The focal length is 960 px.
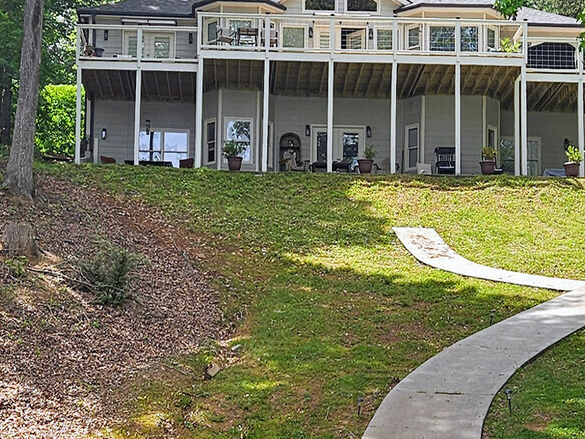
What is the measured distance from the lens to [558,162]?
1299 inches

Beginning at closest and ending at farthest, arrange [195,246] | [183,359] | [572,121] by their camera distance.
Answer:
[183,359] < [195,246] < [572,121]

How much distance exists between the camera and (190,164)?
29490mm

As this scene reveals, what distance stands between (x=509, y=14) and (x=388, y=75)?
845 inches

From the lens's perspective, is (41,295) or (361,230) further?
(361,230)

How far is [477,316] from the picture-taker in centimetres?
1621

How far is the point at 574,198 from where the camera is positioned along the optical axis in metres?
25.5

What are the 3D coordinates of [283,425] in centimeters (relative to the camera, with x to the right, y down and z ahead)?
(-11, 252, 1153)

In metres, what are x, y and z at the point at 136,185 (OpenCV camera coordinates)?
(-4.05, -0.87, 25.00)

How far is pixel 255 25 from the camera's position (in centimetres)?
2997

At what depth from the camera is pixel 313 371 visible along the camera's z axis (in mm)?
13380

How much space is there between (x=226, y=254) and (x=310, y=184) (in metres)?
7.36

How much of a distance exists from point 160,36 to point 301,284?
15.1 m

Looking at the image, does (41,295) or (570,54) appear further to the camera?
(570,54)

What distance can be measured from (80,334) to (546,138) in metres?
23.1

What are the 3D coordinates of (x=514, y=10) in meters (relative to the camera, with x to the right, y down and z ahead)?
(2.25, -2.11, 10.00)

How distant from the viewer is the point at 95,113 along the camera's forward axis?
32.0 metres

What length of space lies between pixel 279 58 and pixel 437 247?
31.7 ft

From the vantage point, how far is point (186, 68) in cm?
2925

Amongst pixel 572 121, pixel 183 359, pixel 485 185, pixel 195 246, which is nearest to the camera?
pixel 183 359

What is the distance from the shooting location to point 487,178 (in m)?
28.0

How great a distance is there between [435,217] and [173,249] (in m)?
7.54
